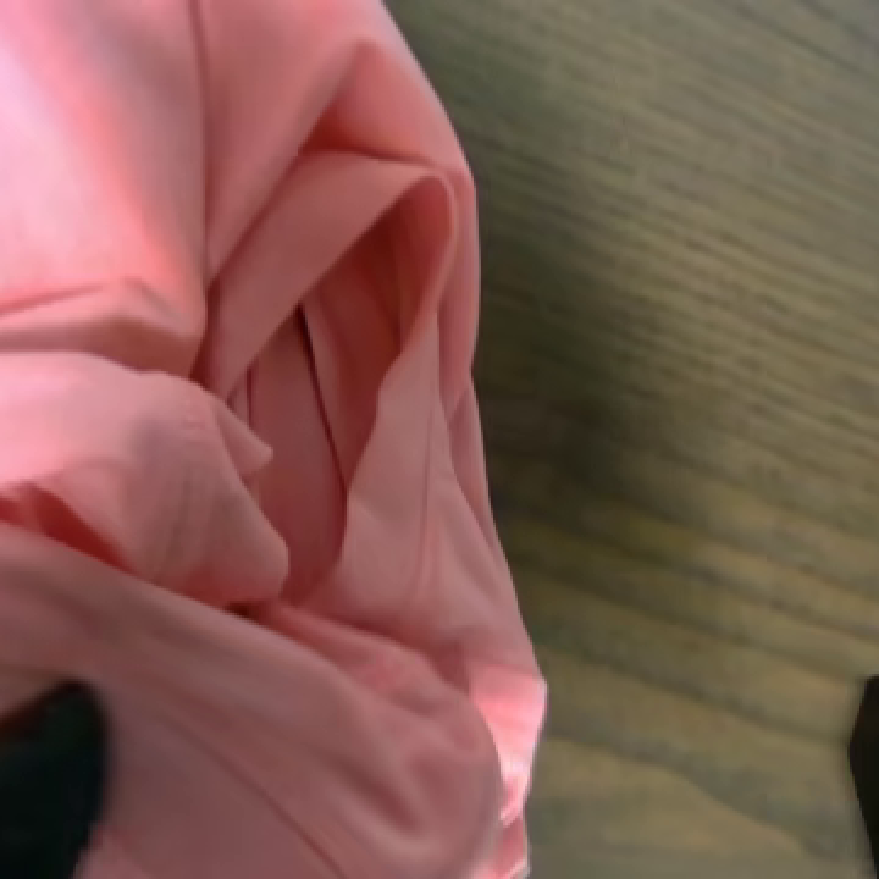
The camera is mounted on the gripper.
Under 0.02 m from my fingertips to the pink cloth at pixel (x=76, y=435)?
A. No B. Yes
A.
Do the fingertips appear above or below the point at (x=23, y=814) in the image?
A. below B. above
B.
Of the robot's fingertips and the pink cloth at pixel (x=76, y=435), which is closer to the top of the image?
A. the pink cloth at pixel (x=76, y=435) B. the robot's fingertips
A.
